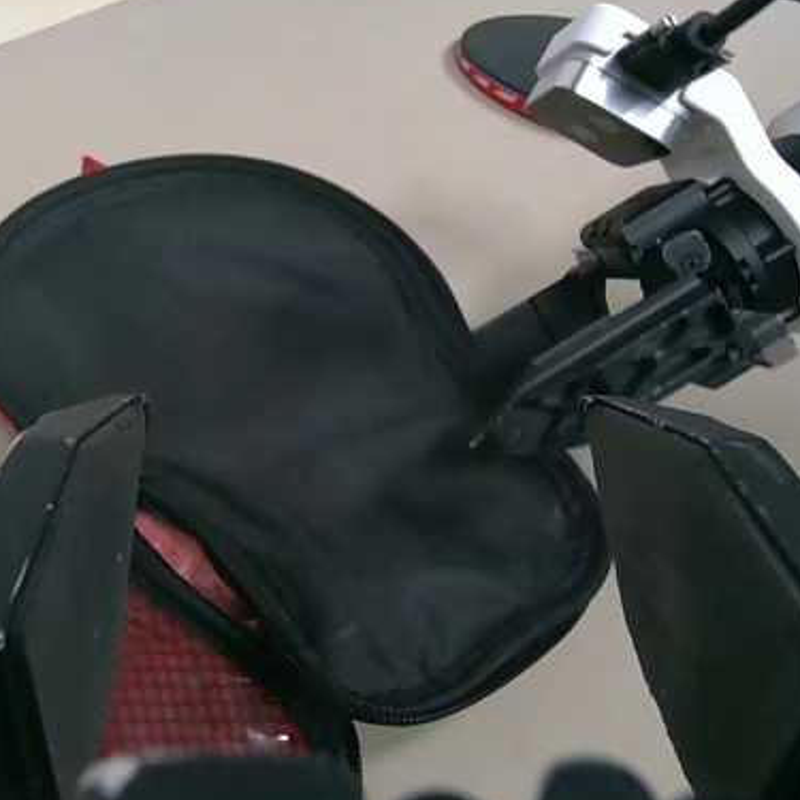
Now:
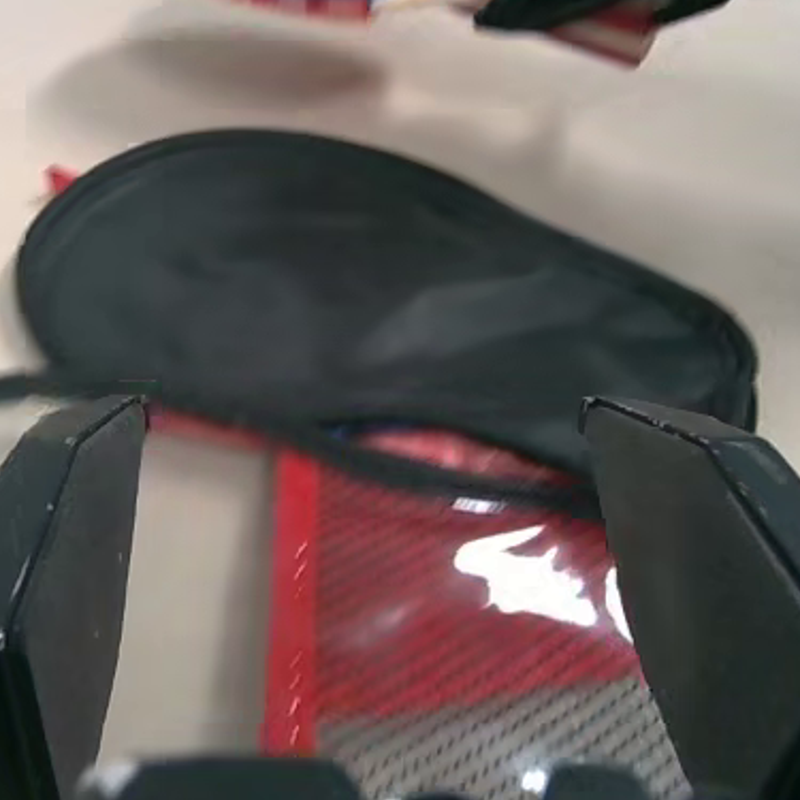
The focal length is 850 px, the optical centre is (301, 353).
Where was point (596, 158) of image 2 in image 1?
hidden
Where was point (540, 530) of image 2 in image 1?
hidden
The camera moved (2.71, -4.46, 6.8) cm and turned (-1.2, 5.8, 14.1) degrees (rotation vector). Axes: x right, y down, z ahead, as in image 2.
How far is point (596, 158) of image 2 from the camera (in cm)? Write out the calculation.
Match in image 1: hidden, so can't triangulate
Depth ≈ 38.4 cm
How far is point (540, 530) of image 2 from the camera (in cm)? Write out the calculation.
Match in image 1: hidden, so can't triangulate
Depth ≈ 23.1 cm
